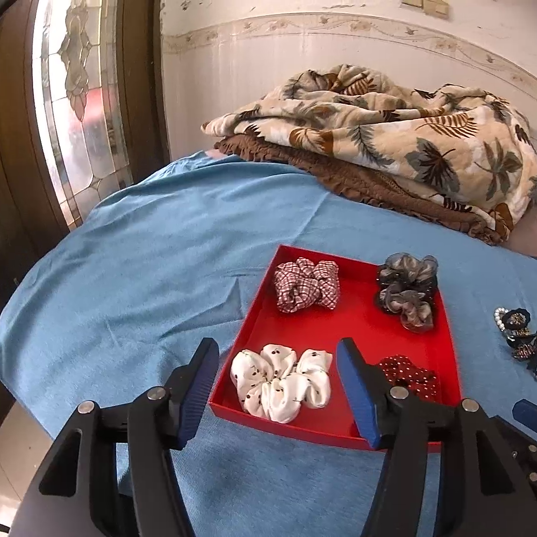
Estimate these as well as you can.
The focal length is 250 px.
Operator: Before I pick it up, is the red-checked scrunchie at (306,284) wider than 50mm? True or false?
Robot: True.
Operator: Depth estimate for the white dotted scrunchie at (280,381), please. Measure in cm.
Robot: 19.2cm.
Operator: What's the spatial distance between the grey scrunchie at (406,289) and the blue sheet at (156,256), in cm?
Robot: 37.4cm.
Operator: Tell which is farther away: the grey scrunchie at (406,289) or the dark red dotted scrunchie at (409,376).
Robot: The grey scrunchie.
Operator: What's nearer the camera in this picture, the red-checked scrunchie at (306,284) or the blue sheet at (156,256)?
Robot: The red-checked scrunchie.
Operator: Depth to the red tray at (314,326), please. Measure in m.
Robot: 0.295m.
